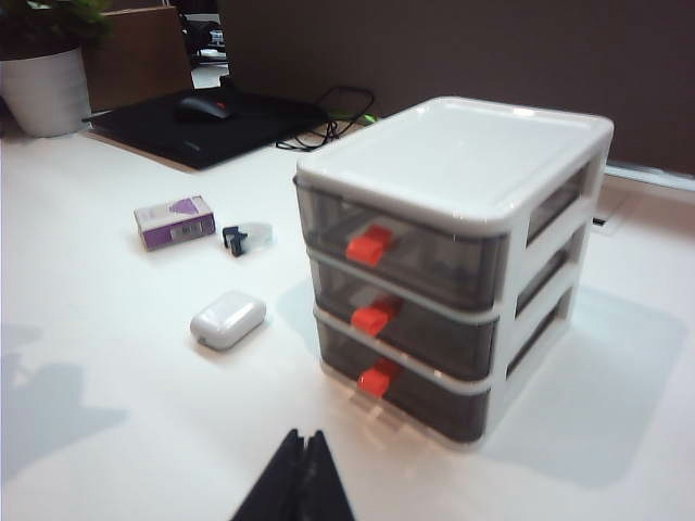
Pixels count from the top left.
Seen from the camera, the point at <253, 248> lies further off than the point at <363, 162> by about 23.7 centimetres.
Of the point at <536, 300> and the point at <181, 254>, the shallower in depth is the point at <536, 300>.
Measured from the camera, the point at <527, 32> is 59.3 centimetres away.
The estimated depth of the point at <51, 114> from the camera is 87.7 centimetres.
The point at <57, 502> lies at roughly 28.5 centimetres from the camera.
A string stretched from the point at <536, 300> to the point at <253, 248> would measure 30.1 centimetres.
